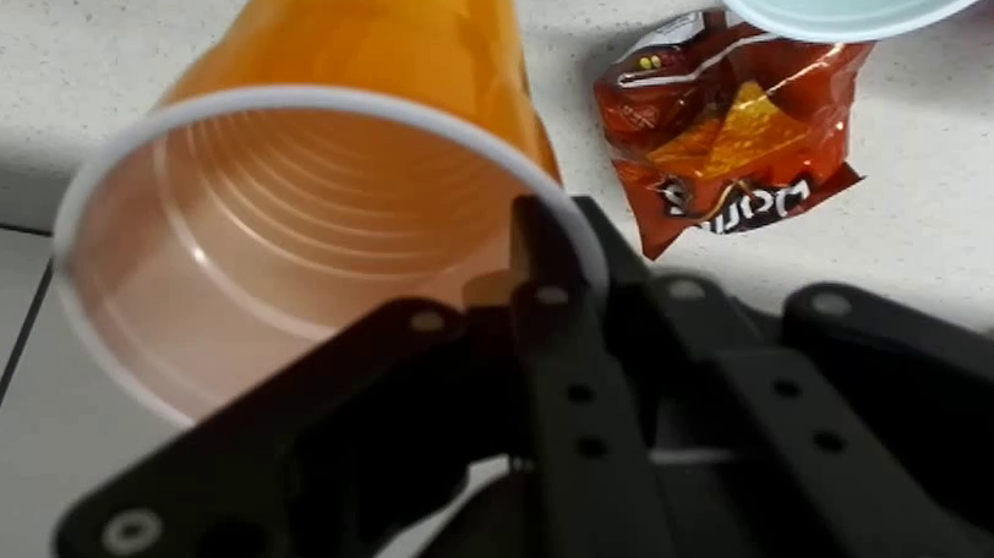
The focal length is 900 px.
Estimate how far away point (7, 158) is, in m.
0.500
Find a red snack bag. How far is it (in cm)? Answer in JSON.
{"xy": [735, 121], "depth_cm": 36.7}
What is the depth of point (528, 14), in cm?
40.2
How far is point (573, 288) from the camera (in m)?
0.132
